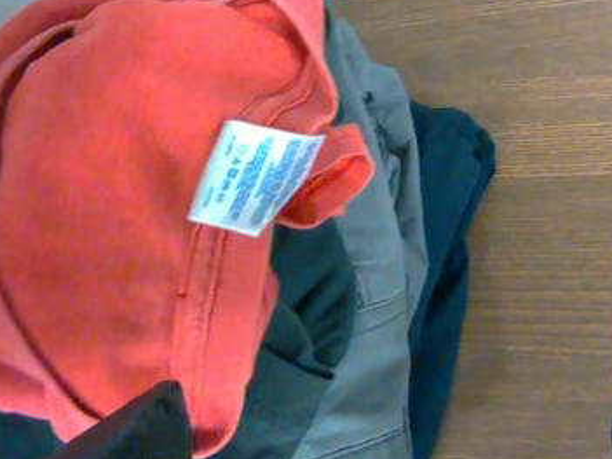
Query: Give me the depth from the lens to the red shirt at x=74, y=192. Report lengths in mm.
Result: 190 millimeters
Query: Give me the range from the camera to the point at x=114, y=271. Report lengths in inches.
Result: 7.3 inches
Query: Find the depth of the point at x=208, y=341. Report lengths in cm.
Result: 18.9 centimeters
